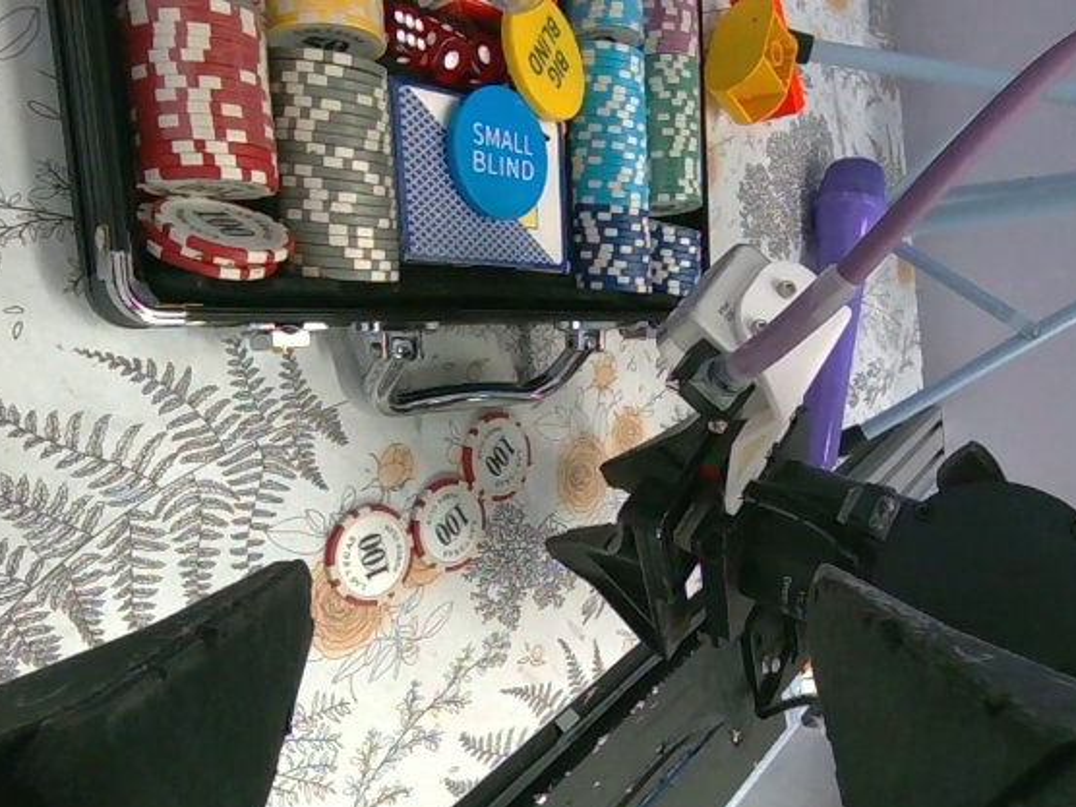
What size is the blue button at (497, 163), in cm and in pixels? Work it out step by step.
Real span ≈ 4.9 cm
Edges: (497, 86), (497, 217)
Span in pixels = 217 - 86 = 131 px
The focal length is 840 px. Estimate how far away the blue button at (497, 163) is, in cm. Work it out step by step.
Depth = focal length × real span / span in pixels = 840 × 4.9 / 131 = 31.4 cm
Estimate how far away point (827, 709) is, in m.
0.13
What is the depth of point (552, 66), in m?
0.34
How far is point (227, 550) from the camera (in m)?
0.29
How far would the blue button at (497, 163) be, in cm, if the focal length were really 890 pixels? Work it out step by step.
Depth = focal length × real span / span in pixels = 890 × 4.9 / 131 = 33.3 cm
